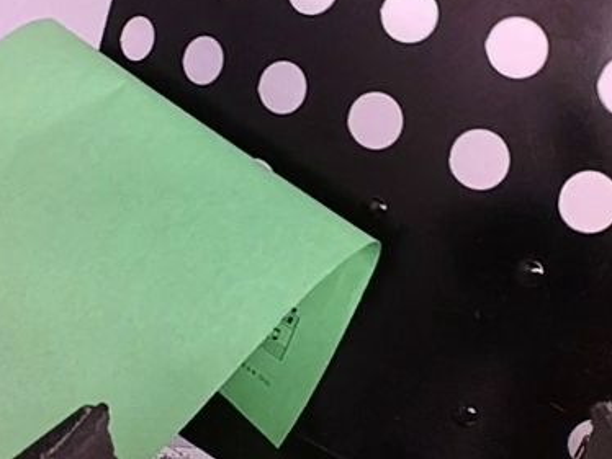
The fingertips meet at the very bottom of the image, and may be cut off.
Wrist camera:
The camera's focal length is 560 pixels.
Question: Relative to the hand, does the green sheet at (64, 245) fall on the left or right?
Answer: The answer is left.

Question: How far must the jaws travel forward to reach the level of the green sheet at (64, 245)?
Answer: Approximately 9.4cm.

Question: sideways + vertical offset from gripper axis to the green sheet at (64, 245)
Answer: It's 10.6cm left and 2.1cm down.

